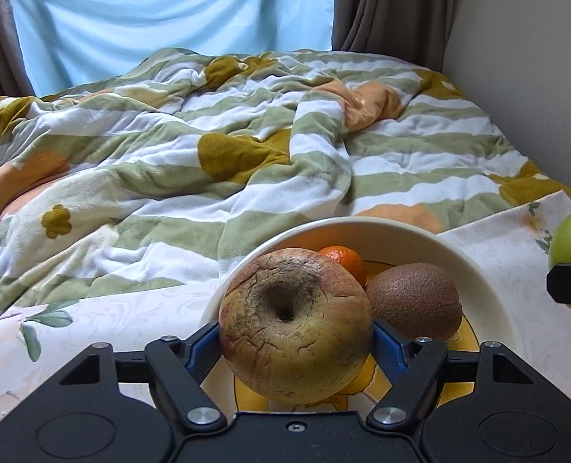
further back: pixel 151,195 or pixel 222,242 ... pixel 151,195
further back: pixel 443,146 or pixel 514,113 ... pixel 514,113
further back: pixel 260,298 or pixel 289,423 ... pixel 260,298
